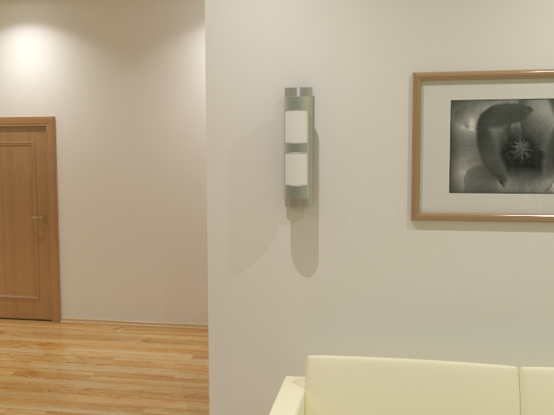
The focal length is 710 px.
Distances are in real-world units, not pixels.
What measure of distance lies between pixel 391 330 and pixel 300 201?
0.77 metres

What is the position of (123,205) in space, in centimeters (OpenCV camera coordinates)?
(-153, -2, 701)

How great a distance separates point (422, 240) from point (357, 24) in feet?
3.54

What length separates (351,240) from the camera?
3475 millimetres

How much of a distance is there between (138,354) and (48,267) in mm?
1682

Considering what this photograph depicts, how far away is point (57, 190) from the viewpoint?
7.10m

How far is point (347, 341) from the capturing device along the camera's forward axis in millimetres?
3525

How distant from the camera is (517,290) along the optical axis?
338cm

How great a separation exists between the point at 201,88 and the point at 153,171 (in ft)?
3.09

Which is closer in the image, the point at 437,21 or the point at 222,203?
the point at 437,21

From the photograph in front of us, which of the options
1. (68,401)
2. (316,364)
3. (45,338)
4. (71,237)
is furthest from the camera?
(71,237)

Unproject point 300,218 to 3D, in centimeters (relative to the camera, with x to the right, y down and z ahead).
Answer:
(12, 5, 350)

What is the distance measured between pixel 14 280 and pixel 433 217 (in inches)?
208

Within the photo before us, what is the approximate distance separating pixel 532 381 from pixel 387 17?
5.77 ft

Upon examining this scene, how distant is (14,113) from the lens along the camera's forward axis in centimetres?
710

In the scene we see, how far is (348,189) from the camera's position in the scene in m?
3.45

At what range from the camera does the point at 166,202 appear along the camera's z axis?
22.8 ft

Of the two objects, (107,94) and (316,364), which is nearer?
(316,364)

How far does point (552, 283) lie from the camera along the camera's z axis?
11.0 ft

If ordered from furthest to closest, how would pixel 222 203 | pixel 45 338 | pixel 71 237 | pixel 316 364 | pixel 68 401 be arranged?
pixel 71 237 > pixel 45 338 > pixel 68 401 > pixel 222 203 > pixel 316 364

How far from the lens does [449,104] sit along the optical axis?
11.0 feet

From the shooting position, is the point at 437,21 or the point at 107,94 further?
the point at 107,94

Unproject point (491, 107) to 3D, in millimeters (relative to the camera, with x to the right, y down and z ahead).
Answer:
(990, -461, 3315)
